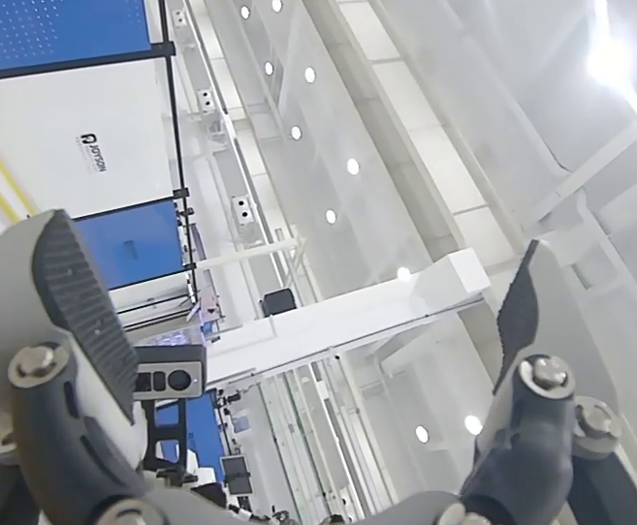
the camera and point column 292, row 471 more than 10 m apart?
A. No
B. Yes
A. No
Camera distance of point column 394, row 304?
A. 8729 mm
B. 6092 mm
B. 6092 mm
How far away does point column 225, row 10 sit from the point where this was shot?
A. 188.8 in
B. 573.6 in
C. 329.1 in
C. 329.1 in
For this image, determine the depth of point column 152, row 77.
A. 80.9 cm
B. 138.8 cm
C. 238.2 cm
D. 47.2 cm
C. 238.2 cm
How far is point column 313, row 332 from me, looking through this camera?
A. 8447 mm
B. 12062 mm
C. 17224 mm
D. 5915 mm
D. 5915 mm
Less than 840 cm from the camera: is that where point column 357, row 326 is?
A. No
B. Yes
B. Yes
